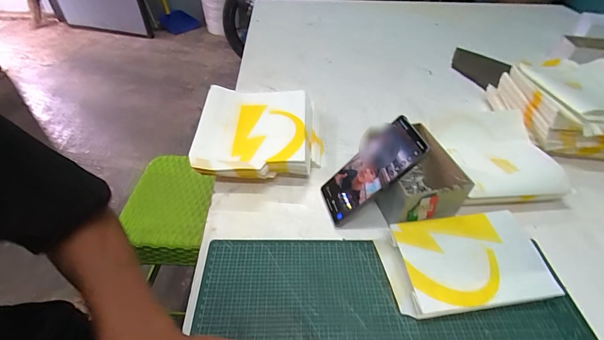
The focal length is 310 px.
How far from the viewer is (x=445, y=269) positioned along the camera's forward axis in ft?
1.218

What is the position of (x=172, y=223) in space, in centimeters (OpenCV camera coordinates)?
(-29.2, 12.0, 70.4)

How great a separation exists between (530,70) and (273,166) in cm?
56.0

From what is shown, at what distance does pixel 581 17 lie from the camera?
3.296 ft

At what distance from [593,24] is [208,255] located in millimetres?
1293

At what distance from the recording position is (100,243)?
12.59 inches

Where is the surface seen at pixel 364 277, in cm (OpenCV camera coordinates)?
(7.8, 13.3, 38.9)

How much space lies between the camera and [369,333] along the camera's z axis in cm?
34.3

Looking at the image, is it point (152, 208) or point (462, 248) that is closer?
point (462, 248)

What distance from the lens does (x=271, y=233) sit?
432 mm

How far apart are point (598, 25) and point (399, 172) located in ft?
3.501

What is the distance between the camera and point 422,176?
0.479 m

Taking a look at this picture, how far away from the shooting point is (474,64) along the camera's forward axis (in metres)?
0.878

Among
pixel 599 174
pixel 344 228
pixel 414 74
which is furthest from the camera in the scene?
pixel 414 74

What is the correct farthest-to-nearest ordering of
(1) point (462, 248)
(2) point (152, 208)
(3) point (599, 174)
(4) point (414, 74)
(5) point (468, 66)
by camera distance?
1. (4) point (414, 74)
2. (5) point (468, 66)
3. (2) point (152, 208)
4. (3) point (599, 174)
5. (1) point (462, 248)

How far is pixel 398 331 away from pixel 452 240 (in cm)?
13.3

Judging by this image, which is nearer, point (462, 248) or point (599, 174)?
point (462, 248)

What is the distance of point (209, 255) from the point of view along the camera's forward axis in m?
0.404

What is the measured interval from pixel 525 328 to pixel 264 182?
381 millimetres

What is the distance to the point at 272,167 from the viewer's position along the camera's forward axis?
0.479 metres

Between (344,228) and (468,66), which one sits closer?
(344,228)

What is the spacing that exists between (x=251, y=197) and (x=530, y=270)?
378 millimetres

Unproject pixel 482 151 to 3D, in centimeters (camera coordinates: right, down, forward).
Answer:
(30.8, -3.2, 53.2)
